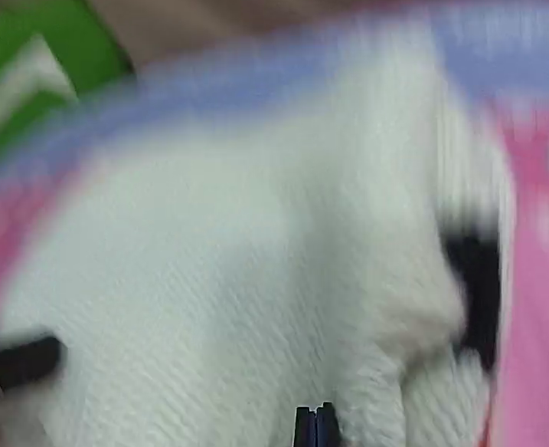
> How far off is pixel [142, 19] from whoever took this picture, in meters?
0.645
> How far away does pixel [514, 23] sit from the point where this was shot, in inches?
14.2
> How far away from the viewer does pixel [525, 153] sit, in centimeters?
25.0
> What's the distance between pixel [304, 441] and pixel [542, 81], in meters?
0.316
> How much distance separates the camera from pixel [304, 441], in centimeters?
9.7
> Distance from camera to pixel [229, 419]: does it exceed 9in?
no
